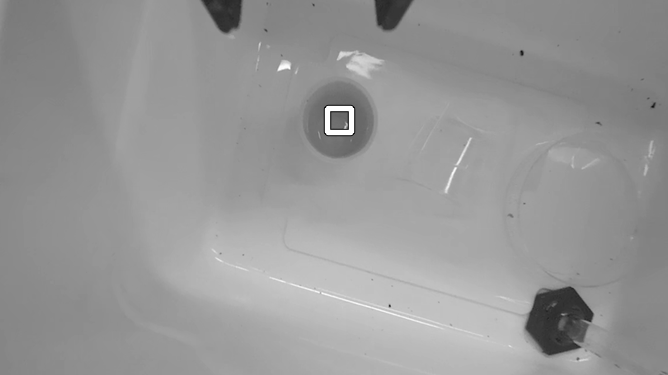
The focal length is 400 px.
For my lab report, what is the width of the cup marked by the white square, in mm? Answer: 47 mm
